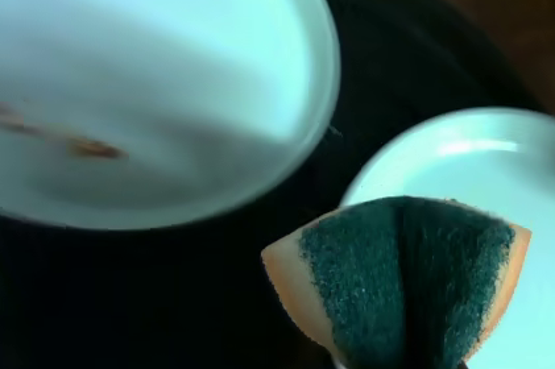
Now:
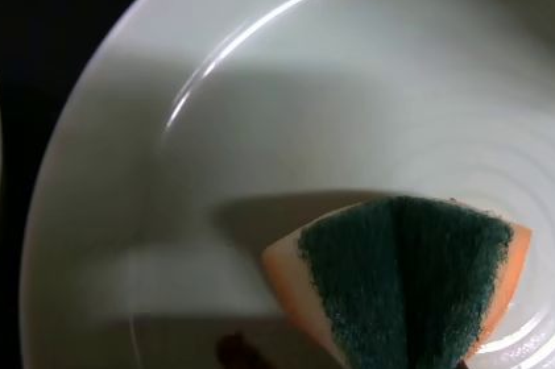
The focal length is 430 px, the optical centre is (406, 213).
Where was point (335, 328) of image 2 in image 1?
on the gripper
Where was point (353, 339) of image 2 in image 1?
on the gripper
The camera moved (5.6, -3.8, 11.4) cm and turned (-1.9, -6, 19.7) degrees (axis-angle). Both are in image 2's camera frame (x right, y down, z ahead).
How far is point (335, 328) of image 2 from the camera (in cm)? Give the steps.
In image 1: it moves with the camera, so can't triangulate
Estimated depth ≈ 7.9 cm
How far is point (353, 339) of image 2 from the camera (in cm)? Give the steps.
In image 1: it moves with the camera, so can't triangulate
Estimated depth ≈ 7.8 cm
